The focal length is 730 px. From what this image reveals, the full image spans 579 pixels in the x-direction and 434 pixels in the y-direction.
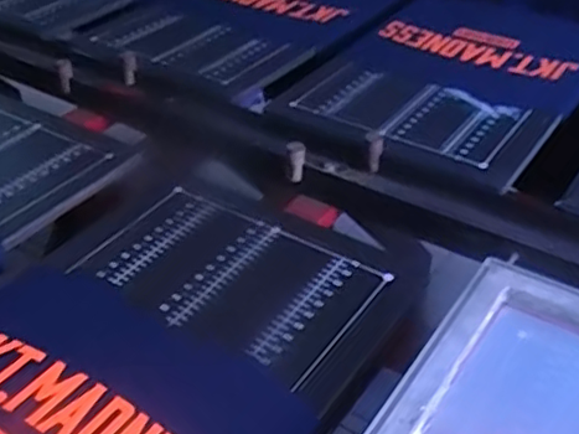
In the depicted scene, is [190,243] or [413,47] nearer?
[190,243]

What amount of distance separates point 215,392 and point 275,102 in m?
0.564

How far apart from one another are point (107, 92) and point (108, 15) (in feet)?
1.029

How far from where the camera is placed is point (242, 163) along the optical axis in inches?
42.39

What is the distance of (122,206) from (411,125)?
43.5cm

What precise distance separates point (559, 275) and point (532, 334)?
0.083 m

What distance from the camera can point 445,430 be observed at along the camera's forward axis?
675mm

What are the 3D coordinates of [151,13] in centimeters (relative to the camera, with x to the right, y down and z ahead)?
(-26.8, -39.7, 140.7)

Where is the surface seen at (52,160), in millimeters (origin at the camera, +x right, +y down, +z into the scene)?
(-329, -78, 999)

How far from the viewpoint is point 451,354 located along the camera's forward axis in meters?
0.712

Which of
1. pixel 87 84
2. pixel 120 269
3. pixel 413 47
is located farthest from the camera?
pixel 413 47

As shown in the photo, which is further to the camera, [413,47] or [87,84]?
[413,47]

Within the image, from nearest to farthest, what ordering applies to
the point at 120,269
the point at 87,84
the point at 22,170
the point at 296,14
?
the point at 120,269
the point at 22,170
the point at 87,84
the point at 296,14

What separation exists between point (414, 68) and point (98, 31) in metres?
0.589

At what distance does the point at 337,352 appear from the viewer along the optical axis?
73.9cm

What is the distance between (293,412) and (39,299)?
31.9cm

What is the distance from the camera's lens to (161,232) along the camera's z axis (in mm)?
894

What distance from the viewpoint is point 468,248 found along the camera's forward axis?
841mm

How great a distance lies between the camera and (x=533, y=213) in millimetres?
908

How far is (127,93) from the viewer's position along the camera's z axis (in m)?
1.175

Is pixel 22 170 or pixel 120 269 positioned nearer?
pixel 120 269

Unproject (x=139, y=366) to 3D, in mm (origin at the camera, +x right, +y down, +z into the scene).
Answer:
(-151, 150, 724)

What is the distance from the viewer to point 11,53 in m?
1.313
